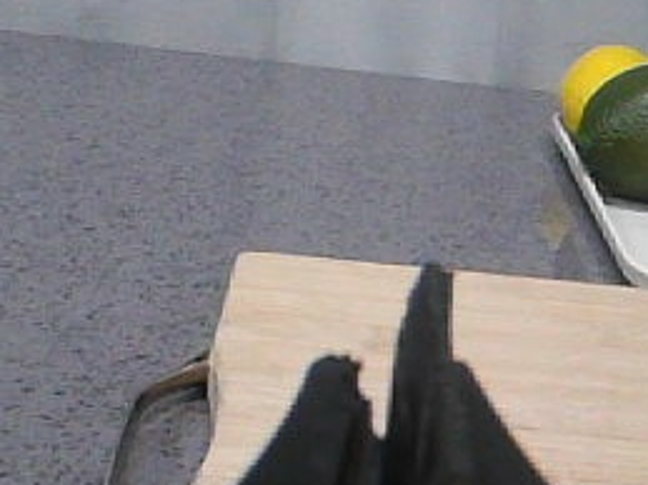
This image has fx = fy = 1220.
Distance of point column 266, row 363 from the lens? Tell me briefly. The estimated depth of point column 266, row 363 from the camera is 34.5 centimeters.
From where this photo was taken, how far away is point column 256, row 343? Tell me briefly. The depth of point column 256, row 343 is 35.7 centimeters.
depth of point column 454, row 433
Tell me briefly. The camera sees point column 454, row 433 at a depth of 10.0 centimeters.
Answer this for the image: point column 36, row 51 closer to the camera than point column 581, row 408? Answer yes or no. no
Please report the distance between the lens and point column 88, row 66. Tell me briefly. The depth of point column 88, row 66 is 72.2 centimeters.
